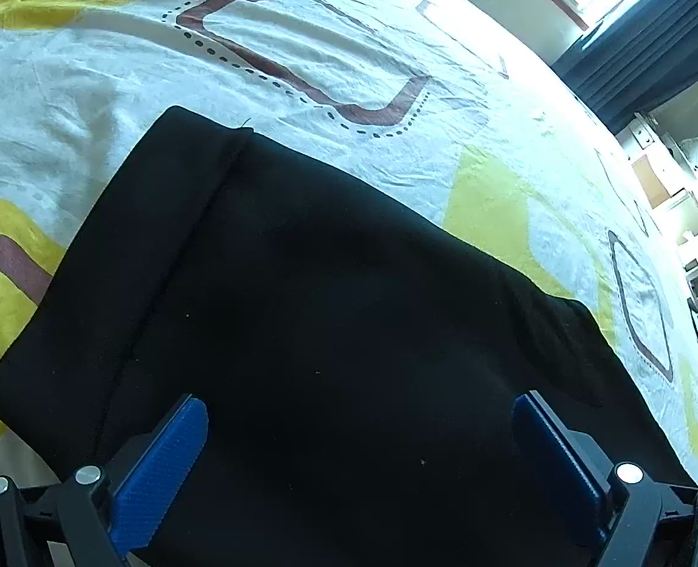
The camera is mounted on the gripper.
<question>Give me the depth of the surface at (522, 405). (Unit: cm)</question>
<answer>9.7 cm.</answer>
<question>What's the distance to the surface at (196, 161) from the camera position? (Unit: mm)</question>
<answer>136 mm.</answer>
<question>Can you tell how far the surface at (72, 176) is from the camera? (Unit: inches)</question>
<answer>5.1 in.</answer>
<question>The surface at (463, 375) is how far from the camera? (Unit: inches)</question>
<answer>6.0 in.</answer>
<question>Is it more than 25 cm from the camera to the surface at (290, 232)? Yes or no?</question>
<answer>No.</answer>
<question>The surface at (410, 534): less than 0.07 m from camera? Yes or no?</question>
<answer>No.</answer>
